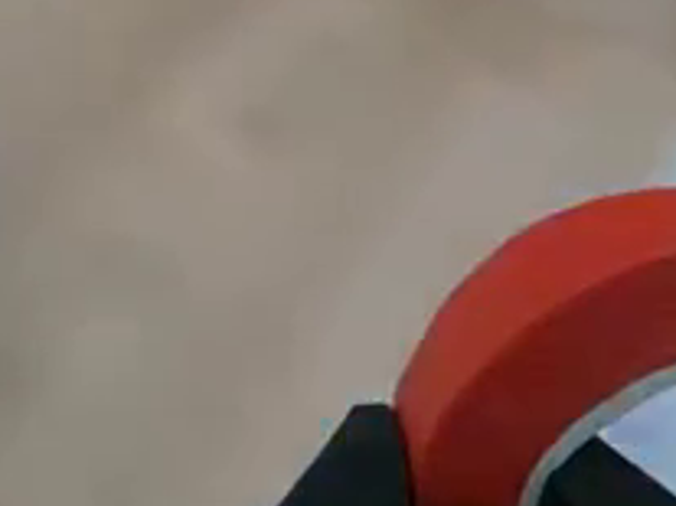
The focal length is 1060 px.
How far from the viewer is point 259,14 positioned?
1.382 ft

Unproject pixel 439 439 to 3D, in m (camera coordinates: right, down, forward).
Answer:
(0.009, 0.016, 0.089)

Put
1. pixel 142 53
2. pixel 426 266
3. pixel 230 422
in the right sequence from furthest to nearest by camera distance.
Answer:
pixel 142 53 > pixel 426 266 > pixel 230 422

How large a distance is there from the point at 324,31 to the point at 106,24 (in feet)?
0.280

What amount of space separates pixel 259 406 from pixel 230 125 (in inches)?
4.51

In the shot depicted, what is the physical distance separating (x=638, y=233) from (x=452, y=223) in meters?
0.281

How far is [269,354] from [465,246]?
0.275ft

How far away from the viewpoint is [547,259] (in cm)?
9.5

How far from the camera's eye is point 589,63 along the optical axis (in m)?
0.441

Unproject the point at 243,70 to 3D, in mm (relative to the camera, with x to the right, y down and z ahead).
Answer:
(-36, -69, 402)

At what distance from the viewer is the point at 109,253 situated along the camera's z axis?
340 mm

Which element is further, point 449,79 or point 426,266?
point 449,79

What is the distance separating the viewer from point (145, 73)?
0.391 metres

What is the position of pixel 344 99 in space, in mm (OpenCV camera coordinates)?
(3, -58, 402)

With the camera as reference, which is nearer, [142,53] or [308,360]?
[308,360]

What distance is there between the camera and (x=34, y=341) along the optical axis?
1.036 feet

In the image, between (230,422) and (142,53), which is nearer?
(230,422)

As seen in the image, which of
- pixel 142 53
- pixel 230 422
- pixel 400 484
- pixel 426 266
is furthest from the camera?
pixel 142 53

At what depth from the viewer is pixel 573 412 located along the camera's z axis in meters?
0.089

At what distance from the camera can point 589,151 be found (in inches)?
16.13

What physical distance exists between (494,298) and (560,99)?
13.57 inches

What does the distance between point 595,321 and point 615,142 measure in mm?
345

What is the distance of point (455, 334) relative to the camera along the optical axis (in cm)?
9.6
